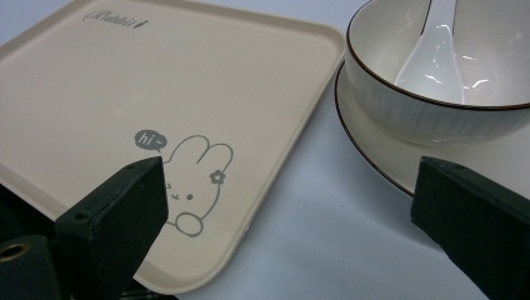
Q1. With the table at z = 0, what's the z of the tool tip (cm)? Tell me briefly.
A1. The drop is 6.9 centimetres.

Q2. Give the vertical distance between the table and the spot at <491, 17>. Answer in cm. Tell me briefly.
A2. It's 5.6 centimetres up.

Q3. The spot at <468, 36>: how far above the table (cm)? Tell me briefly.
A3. It's 4.6 centimetres up.

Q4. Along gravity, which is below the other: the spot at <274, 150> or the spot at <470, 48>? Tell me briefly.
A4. The spot at <274, 150> is lower.

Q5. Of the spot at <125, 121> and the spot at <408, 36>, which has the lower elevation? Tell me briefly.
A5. The spot at <125, 121> is lower.

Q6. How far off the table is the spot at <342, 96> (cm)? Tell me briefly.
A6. Its height is 2.7 centimetres.

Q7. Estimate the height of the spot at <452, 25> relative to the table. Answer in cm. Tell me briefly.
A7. Its height is 5.0 centimetres.

